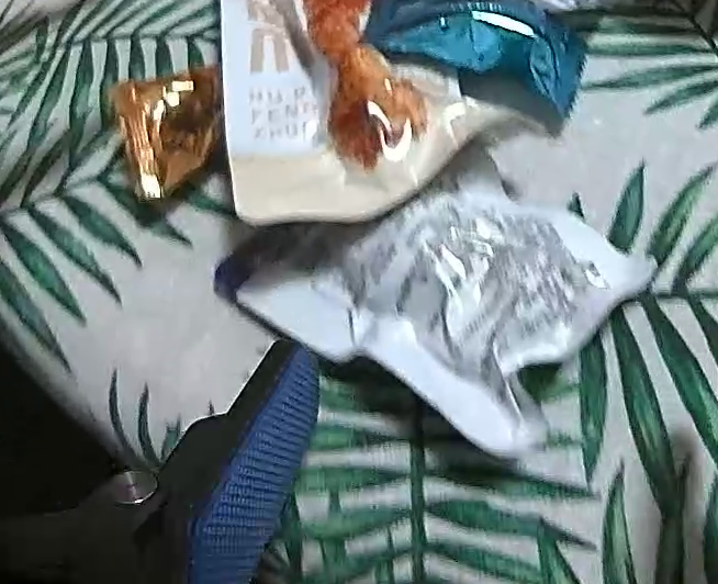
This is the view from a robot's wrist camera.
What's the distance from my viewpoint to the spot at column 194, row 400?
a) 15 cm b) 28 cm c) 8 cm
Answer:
a
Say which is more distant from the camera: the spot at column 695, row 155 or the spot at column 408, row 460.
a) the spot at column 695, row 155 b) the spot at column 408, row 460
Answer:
a
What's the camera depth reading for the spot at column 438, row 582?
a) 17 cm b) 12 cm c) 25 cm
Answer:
b
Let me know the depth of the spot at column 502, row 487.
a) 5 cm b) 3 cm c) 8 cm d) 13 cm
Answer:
d
